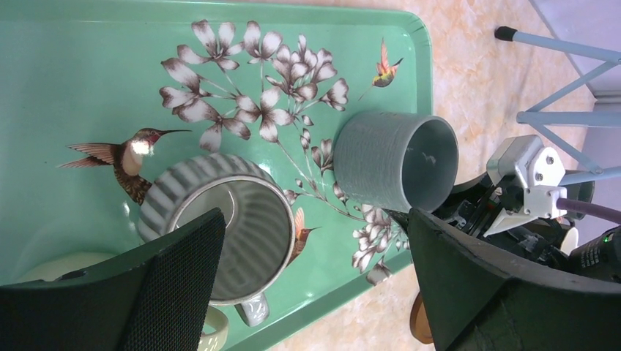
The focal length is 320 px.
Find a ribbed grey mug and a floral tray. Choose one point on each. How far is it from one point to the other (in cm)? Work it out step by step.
Ribbed grey mug: at (395, 148), depth ≈ 27.1 cm
Floral tray: at (253, 74), depth ≈ 26.6 cm
Difference in the image plane ≈ 13.6 cm
Depth difference = 27.1 - 26.6 = 0.5 cm
Straight-line distance = √(difference in the image plane² + depth difference²) = √(13.6² + 0.5²) = 13.6 cm
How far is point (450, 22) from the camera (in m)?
0.415
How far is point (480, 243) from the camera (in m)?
0.100
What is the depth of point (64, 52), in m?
0.195
